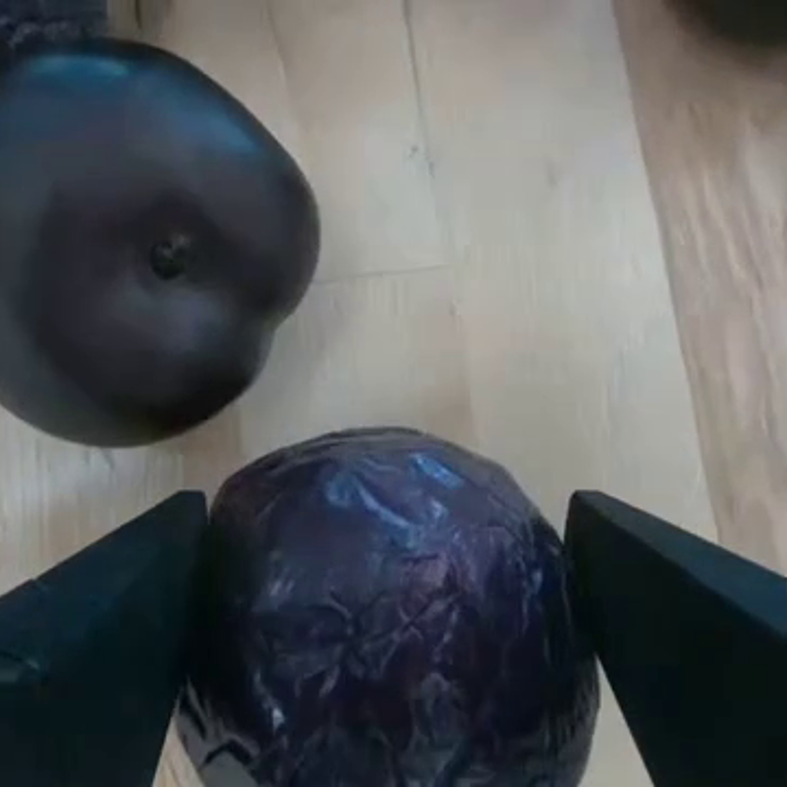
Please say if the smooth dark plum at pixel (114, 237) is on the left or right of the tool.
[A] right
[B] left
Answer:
B
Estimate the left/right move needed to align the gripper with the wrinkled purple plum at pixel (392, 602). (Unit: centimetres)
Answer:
0.3 cm to the left
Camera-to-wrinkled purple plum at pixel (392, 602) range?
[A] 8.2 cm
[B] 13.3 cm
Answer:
A
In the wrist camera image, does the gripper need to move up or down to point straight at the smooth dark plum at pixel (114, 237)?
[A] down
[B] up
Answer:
B
